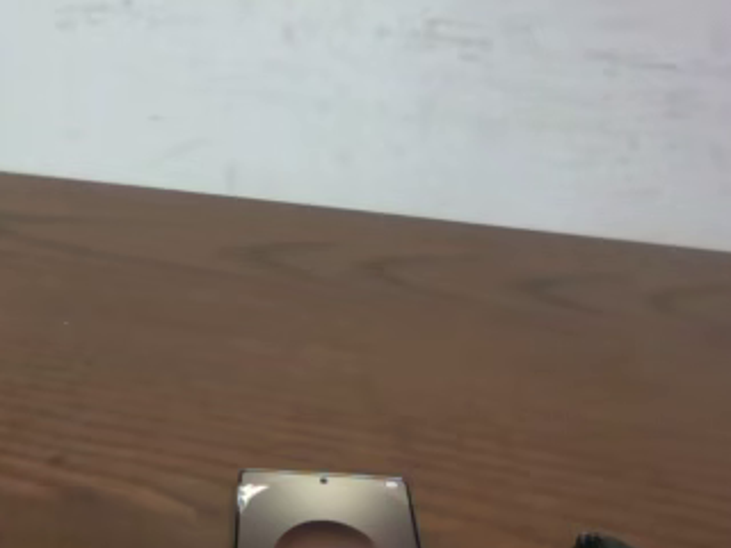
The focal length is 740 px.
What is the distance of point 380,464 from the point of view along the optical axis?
0.357 meters

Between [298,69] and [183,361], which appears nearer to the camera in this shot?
[183,361]

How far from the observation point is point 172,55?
554mm

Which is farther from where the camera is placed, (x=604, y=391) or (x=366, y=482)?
(x=604, y=391)

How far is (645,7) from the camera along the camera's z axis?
57.0 centimetres

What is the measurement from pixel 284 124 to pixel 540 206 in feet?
0.717

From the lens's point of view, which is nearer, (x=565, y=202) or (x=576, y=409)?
(x=576, y=409)

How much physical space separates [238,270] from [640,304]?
28.2 centimetres

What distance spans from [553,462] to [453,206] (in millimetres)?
290

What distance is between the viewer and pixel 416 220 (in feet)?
2.054

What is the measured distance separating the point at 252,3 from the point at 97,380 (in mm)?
310

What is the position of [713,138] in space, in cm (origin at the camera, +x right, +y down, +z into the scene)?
(26.2, -10.3, 62.2)

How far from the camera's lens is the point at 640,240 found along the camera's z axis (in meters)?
0.659

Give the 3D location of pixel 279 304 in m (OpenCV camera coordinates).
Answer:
(-0.056, 0.020, 0.472)

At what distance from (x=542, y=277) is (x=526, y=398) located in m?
0.159

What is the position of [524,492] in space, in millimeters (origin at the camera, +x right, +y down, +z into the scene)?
(73, 103, 359)

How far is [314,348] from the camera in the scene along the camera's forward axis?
434 mm

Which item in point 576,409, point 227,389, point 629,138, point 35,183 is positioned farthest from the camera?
point 629,138

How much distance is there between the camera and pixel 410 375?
427mm

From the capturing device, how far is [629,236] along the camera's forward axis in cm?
65.6

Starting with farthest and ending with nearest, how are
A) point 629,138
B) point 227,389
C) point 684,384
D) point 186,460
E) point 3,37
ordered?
point 629,138
point 3,37
point 684,384
point 227,389
point 186,460

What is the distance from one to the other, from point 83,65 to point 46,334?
24.9cm

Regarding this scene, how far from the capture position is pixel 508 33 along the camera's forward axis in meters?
0.569
